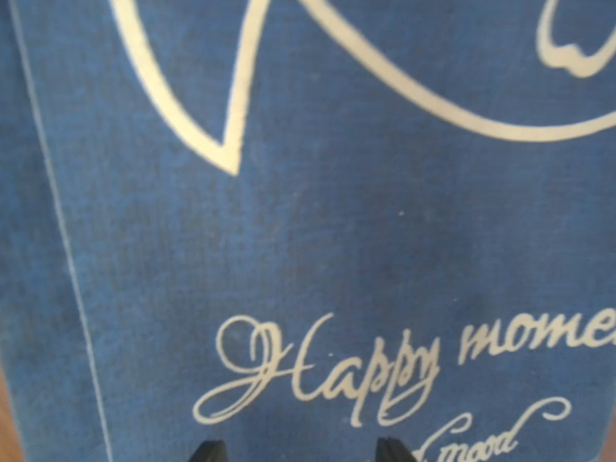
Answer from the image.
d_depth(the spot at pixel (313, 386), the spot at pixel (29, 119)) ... 4.9 cm.
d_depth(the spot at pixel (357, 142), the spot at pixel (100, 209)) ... 2.0 cm.
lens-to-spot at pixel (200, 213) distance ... 9.7 cm.
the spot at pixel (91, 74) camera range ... 7.9 cm.
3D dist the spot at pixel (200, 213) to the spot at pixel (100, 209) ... 2.6 cm.
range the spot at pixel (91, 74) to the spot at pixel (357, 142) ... 7.1 cm.
